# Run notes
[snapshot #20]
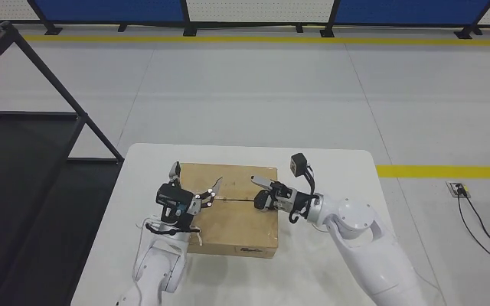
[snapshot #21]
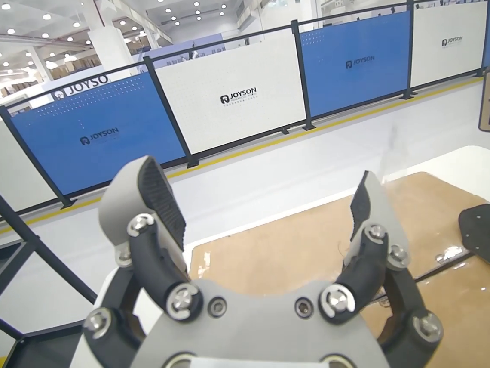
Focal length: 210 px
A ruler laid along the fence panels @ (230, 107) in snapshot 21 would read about 149 centimeters.
